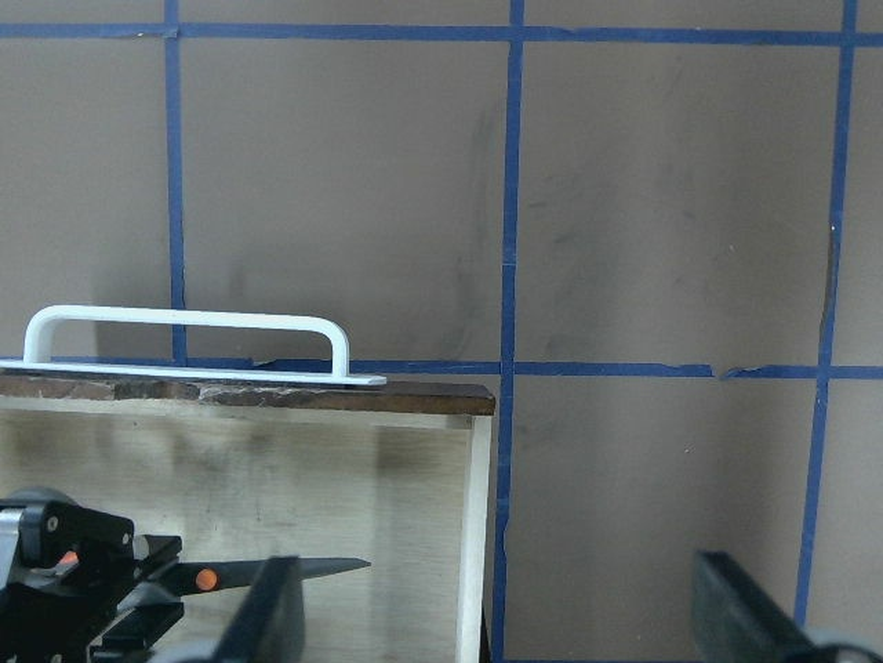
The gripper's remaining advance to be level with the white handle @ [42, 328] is 17.6 cm.
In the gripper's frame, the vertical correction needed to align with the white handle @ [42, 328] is 4.4 cm up.
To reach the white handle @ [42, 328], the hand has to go left.
